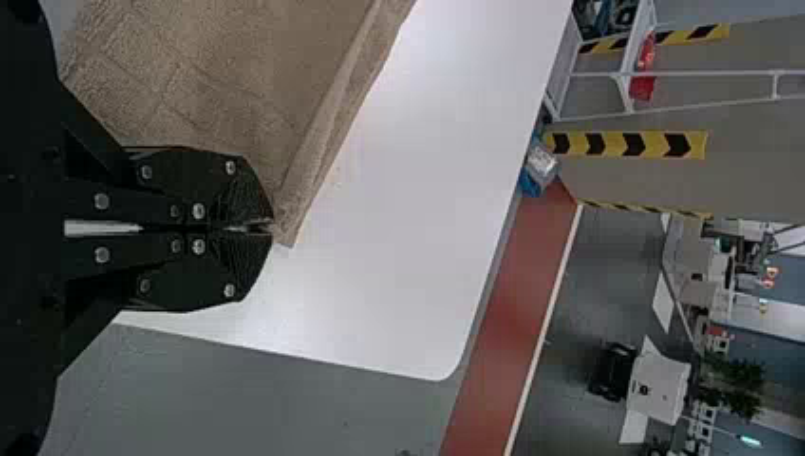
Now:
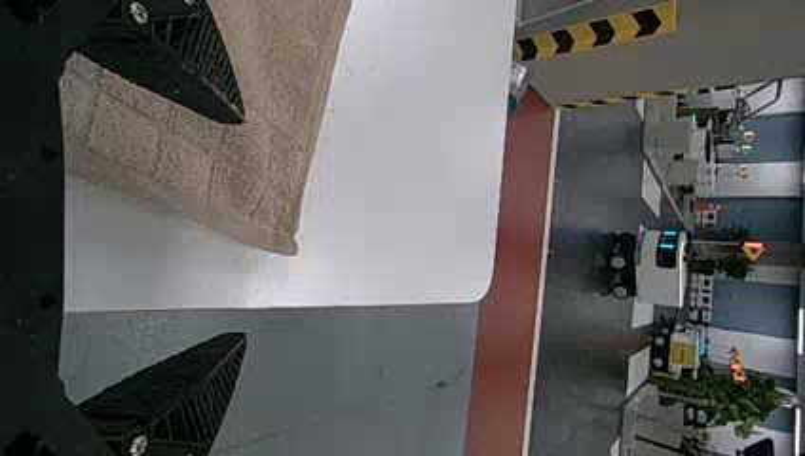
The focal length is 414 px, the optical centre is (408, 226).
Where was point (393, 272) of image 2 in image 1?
[362, 336]
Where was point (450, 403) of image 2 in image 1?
out of view
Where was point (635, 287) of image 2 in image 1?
[629, 400]
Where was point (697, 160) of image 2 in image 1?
[716, 284]
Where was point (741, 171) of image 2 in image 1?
[760, 306]
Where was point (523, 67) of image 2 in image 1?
[552, 159]
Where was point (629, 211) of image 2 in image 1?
[637, 320]
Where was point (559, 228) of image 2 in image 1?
[559, 321]
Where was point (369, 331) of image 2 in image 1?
[344, 380]
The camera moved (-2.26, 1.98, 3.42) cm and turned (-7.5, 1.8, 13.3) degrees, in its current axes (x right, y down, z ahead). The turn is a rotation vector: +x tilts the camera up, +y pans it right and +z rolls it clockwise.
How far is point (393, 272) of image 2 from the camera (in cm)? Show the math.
Match in image 1: (362, 336)
Lens distortion: small
Corrected for the turn = (362, 336) rotated by (7.5, -1.8, -13.3) degrees = (370, 289)
Disparity in x = 370 - 393 = -23 px
Pixels from centre = 370 - 408 = -38 px
Depth = (focal length × move right - pixels from centre × move ahead) / disparity = (414 × (-2.26) - (-38) × 3.42) / (-23) = (-935.64 - (-129.96)) / (-23) = -805.68 / (-23) = 35.0 cm
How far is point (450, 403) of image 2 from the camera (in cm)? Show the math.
Match in image 1: out of view, so can't triangulate
Depth by eye ≈ 196.3 cm
